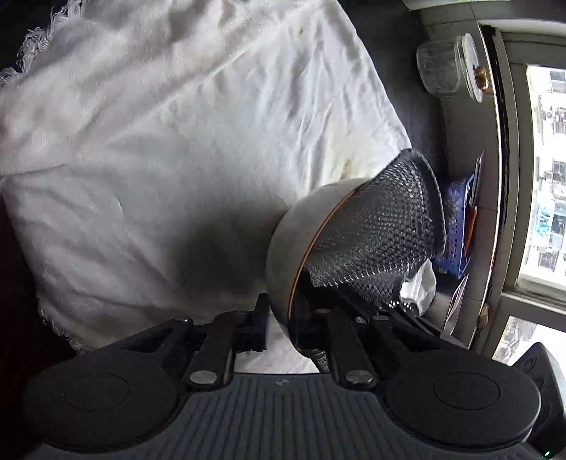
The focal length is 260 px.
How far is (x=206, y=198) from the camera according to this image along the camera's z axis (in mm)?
140

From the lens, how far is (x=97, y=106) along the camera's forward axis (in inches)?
3.56

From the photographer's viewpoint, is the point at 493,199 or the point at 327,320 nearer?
the point at 327,320

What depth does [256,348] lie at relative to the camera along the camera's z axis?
0.311ft

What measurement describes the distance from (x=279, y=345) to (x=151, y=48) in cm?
21.8

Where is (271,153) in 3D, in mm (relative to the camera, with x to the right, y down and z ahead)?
(-6, -52, 162)

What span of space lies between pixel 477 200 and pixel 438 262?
13.5 cm

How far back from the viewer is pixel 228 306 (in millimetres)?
159

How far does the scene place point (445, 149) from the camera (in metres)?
0.38

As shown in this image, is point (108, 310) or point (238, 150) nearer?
point (108, 310)

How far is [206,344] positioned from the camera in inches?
2.96

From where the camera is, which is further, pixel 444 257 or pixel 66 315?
pixel 444 257

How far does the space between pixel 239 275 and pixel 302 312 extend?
0.06 m

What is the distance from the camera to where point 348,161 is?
21.0 centimetres

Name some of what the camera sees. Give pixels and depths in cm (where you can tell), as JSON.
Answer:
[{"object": "blue basket", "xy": [456, 226], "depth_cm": 34.5}, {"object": "white towel", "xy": [176, 141], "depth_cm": 12.3}, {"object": "silver mesh scrubbing cloth", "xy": [374, 226]}, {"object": "grey-white bowl", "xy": [293, 241]}, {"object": "window", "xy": [545, 176]}]

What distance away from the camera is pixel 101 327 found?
11.0 centimetres

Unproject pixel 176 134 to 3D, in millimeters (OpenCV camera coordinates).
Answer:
(-54, -52, 122)

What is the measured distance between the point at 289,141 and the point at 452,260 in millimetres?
368
